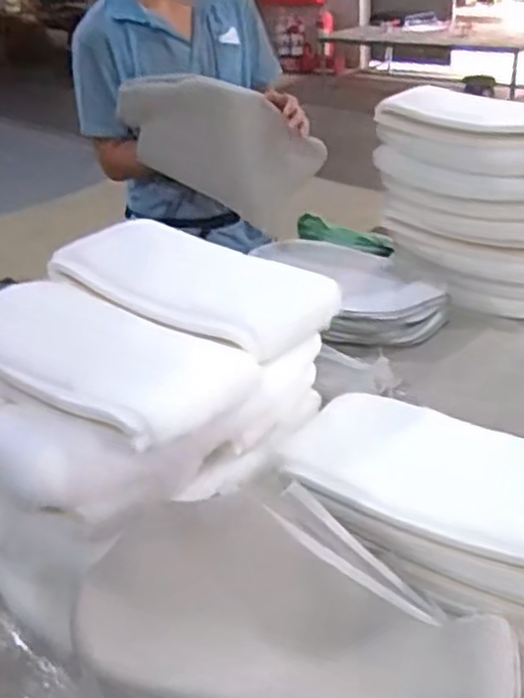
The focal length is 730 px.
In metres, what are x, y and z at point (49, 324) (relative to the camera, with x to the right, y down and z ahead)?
(-0.281, -0.032, 0.981)

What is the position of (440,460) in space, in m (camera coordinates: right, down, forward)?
(0.224, 0.140, 0.901)

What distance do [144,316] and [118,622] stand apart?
1.383 ft

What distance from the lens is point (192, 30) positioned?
1.569 m

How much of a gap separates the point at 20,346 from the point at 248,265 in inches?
13.03

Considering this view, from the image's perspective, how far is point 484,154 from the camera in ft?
4.703

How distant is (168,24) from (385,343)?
804mm

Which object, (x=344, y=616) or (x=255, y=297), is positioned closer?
(x=344, y=616)

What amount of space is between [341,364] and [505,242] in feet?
1.516

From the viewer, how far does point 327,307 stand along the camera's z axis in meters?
1.013

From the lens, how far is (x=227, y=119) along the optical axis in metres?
1.494

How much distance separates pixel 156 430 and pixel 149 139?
0.932m

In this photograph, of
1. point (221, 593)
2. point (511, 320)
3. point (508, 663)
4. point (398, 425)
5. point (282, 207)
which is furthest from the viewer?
point (282, 207)

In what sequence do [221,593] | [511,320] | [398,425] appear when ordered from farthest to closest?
[511,320] > [398,425] > [221,593]

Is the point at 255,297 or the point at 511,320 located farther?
the point at 511,320

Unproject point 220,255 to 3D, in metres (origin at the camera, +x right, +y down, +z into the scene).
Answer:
(-0.060, -0.139, 1.088)

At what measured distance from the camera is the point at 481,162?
1.443 meters

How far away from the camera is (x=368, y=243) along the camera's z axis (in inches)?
75.84

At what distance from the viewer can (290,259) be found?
1.751 m

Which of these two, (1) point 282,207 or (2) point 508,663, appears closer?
(2) point 508,663

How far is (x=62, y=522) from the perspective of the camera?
82.6 cm

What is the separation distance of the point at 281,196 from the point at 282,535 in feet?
3.372

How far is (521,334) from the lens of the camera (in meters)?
1.499
